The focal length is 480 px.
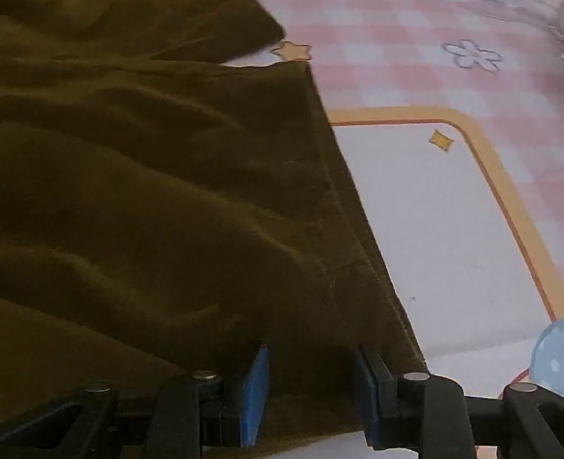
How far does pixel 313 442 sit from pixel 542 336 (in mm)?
104

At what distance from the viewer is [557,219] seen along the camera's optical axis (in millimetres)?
214

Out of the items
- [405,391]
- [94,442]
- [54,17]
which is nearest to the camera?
[94,442]

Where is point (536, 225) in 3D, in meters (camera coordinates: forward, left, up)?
(0.211, -0.121, 0.002)

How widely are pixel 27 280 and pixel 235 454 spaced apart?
10.4 cm

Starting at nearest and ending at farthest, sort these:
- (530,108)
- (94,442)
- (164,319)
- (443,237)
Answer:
(94,442) → (164,319) → (443,237) → (530,108)

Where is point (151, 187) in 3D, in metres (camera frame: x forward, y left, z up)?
(0.196, 0.054, 0.017)

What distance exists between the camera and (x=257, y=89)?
9.24 inches

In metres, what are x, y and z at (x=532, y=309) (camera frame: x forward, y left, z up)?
(0.183, -0.104, -0.033)

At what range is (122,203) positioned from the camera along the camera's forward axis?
19.4 cm

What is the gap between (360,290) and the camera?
15.5 centimetres

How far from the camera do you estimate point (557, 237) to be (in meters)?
0.207

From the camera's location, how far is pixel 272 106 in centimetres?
23.0

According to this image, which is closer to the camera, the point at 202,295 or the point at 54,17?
the point at 202,295

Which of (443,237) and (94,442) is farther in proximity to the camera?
(443,237)

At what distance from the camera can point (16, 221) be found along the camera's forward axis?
0.191 meters

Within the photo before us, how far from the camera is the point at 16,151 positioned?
202 millimetres

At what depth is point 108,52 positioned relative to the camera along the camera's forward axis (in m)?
0.278

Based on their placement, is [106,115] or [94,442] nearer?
[94,442]

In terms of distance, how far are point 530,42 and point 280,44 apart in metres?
0.196

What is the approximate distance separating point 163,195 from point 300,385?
0.098m

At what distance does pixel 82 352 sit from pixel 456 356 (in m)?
0.132

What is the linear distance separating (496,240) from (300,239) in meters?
0.095
